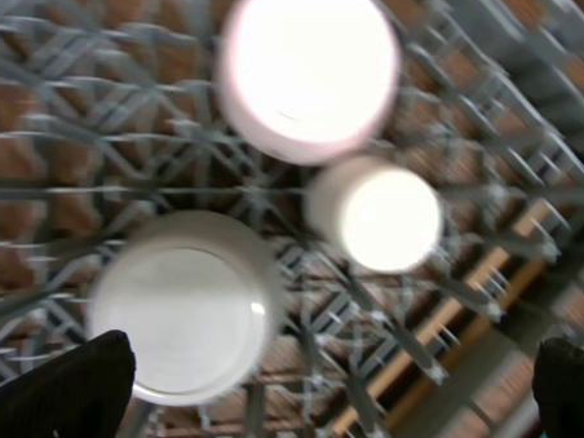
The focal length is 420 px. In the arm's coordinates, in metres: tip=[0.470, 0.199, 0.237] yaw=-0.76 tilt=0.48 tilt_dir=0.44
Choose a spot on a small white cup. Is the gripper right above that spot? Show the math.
Small white cup: at (189, 287)
Where the gripper would land: (278, 248)
Gap right in the picture ~ -0.053 m
Gap up in the picture ~ -0.011 m
Picture right, in the arm's axes = (cos(yaw), sin(yaw)) = (cos(-0.76), sin(-0.76)) = (0.725, -0.689)
Picture up, in the arm's axes = (-sin(yaw), cos(yaw)) = (0.689, 0.725)
Move = gap right * picture right + gap up * picture up = -0.053 * (0.725, -0.689) + (-0.011) * (0.689, 0.725) = (-0.046, 0.029) m
New position = tip + move = (0.470, 0.199) + (-0.046, 0.029) = (0.424, 0.228) m
Distance to move = sqrt((-0.046)**2 + 0.029**2) = 0.054 m
Lined up (within 0.02 m)? 0.054 >= 0.02, so no
